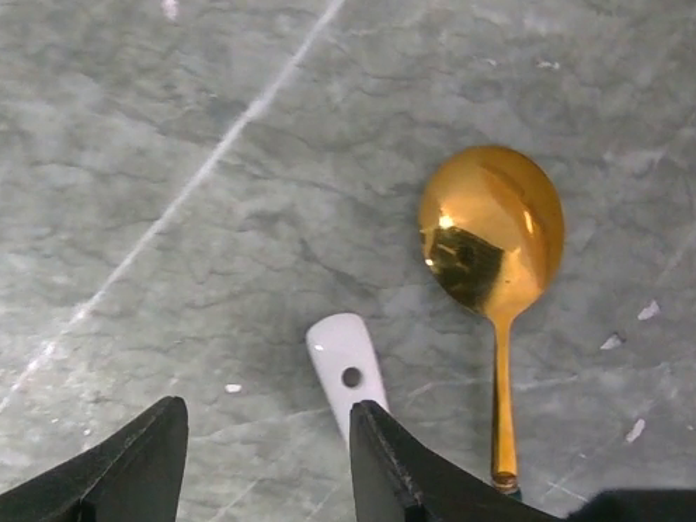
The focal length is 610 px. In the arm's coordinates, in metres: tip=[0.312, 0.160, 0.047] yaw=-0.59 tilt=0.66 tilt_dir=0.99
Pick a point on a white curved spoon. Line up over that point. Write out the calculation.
White curved spoon: pixel (340, 347)
Spot straight below the gripper: (274, 368)
Gap right in the image: about 0.020 m
Gap up in the image: about 0.008 m
Image right, in the arm's axes = (cos(yaw), sin(yaw)) = (cos(-0.59), sin(-0.59)) = (0.831, -0.556)
Image up, in the arm's axes = (-sin(yaw), cos(yaw)) = (0.556, 0.831)
Move = gap right * image right + gap up * image up = 0.020 * (0.831, -0.556) + 0.008 * (0.556, 0.831) = (0.021, -0.004) m
Goal = tip + move = (0.312, 0.160) + (0.021, -0.004) = (0.333, 0.156) m
Length of the move = sqrt(0.021^2 + (-0.004)^2) = 0.021 m
Lined up before moving (within 0.02 m)? 0.021 >= 0.02, so no
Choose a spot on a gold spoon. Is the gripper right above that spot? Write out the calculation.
Gold spoon: pixel (493, 223)
Spot straight below the gripper: (274, 368)
Gap right in the image: about 0.062 m
Gap up in the image: about 0.044 m
Image right, in the arm's axes = (cos(yaw), sin(yaw)) = (cos(-0.59), sin(-0.59)) = (0.831, -0.556)
Image up, in the arm's axes = (-sin(yaw), cos(yaw)) = (0.556, 0.831)
Move = gap right * image right + gap up * image up = 0.062 * (0.831, -0.556) + 0.044 * (0.556, 0.831) = (0.076, 0.002) m
Goal = tip + move = (0.312, 0.160) + (0.076, 0.002) = (0.388, 0.162) m
Length of the move = sqrt(0.076^2 + 0.002^2) = 0.076 m
Lined up (within 0.02 m)? 0.076 >= 0.02, so no
